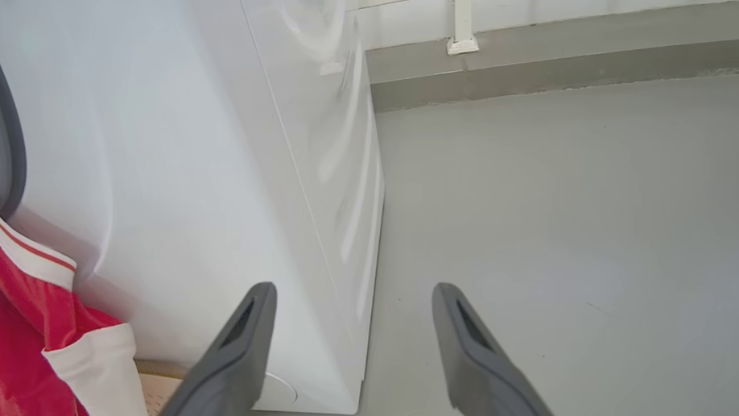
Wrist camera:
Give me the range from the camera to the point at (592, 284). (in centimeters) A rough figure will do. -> About 52 centimeters.
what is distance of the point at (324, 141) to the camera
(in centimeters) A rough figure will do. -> 34 centimeters.
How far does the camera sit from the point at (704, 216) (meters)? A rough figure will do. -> 0.57 meters, roughly.
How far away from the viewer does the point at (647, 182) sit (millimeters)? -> Depth: 644 millimeters.
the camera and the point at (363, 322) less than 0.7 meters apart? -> Yes
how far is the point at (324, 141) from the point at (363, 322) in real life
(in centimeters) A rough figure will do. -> Estimated: 24 centimeters.
